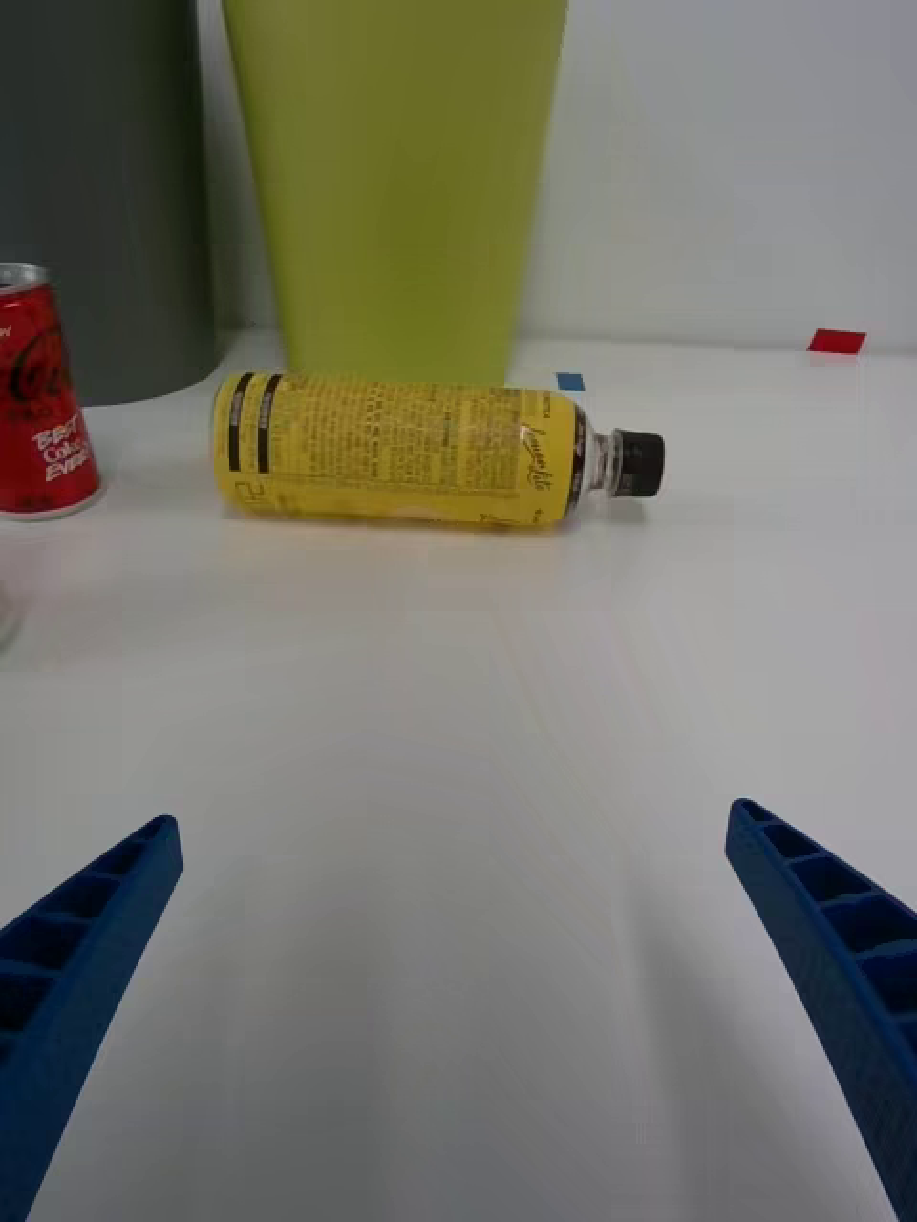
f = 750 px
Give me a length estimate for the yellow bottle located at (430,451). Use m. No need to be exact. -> around 0.20 m
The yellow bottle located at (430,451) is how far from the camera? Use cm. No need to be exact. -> around 33 cm
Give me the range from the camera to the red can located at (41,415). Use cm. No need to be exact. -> around 33 cm
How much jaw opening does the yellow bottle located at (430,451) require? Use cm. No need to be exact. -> around 6 cm
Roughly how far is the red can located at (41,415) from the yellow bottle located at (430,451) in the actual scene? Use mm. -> around 174 mm
